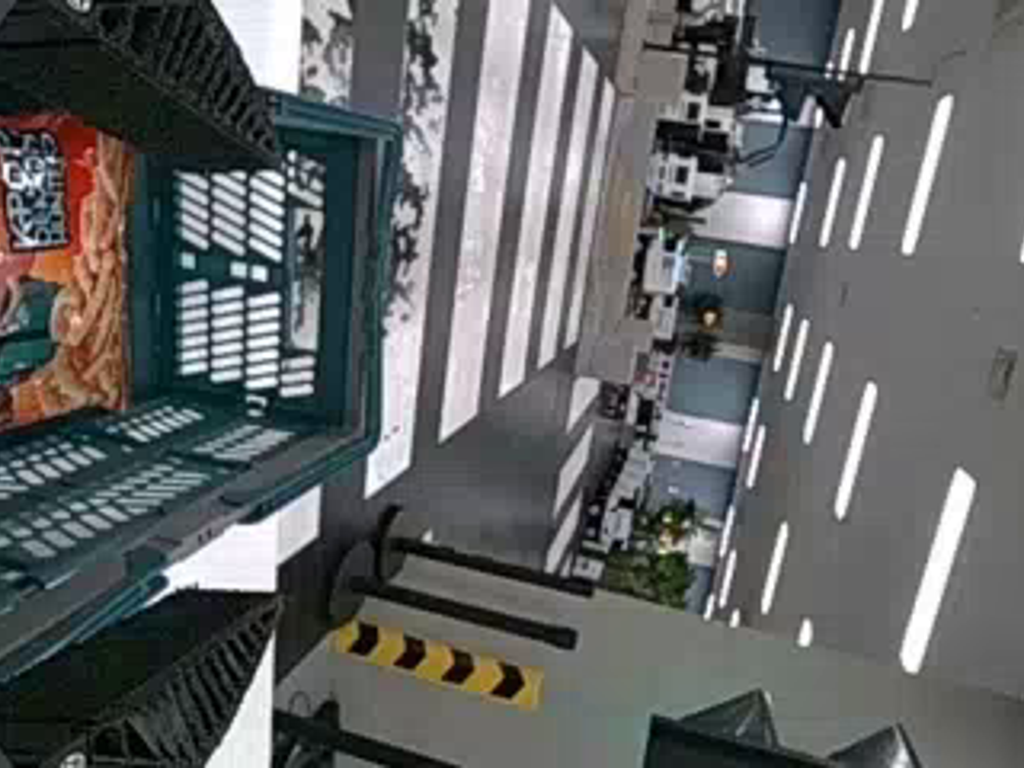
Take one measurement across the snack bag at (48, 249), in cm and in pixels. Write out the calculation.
Real span ≈ 14.4 cm
Edge pixels: (44, 117), (53, 414)
Span in pixels = √((53 − 44)² + (414 − 117)²) = 297 px
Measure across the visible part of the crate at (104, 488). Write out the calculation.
Real span ≈ 26.6 cm
Edge pixels: (64, 619), (371, 120)
Span in pixels = √((371 − 64)² + (619 − 120)²) = 586 px
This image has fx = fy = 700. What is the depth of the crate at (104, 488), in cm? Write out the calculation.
Distance from the camera = focal length × real span / span in pixels = 700 × 26.6 / 586 = 31.8 cm
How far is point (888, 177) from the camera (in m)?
7.101
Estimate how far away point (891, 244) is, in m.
6.407
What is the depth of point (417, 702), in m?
2.575
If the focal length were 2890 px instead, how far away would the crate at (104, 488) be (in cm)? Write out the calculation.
Distance from the camera = focal length × real span / span in pixels = 2890 × 26.6 / 586 = 131.2 cm
